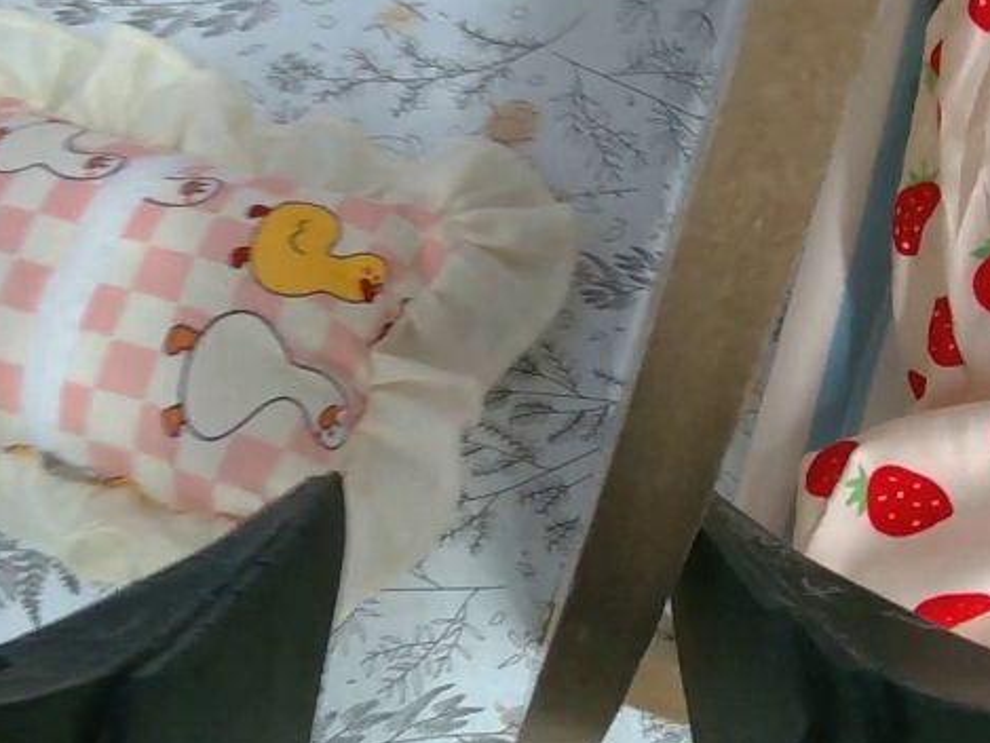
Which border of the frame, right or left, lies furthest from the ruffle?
right

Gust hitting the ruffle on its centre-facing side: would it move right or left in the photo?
left

